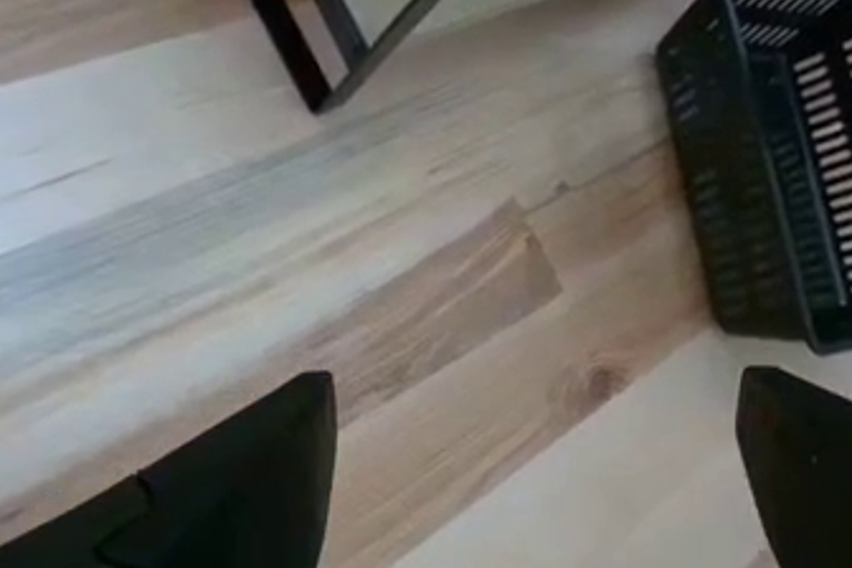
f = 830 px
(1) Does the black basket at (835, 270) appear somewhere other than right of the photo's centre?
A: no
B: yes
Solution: A
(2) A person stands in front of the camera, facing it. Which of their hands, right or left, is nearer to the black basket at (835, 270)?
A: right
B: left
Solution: B
